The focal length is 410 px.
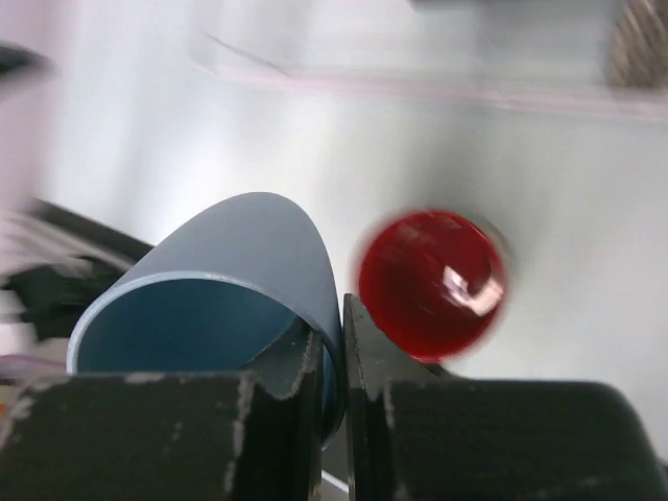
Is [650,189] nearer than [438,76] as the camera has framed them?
Yes

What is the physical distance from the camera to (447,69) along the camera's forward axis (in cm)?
36.5

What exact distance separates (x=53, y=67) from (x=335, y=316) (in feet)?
2.55

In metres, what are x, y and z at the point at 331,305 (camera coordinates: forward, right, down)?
(0.122, -0.002, 0.015)

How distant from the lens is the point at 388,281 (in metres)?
0.32

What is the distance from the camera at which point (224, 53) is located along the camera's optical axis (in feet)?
1.61

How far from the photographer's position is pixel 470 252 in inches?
13.26

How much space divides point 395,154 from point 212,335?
284 millimetres

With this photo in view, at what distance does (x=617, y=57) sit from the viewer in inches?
11.60

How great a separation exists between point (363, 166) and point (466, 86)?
0.12 meters

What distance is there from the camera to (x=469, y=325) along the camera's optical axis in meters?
0.32

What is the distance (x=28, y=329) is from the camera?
0.43 metres

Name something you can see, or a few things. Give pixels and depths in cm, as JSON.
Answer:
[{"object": "cup", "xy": [209, 303], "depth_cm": 16.2}]

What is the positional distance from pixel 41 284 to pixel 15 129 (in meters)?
0.33

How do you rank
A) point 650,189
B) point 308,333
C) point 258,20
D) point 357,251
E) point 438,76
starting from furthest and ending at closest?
point 258,20
point 357,251
point 438,76
point 650,189
point 308,333

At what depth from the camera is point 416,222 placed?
0.30 metres

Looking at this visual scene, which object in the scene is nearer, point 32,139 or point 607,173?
point 607,173

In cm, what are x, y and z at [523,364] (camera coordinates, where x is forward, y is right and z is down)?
(34.7, 15.8, 9.5)
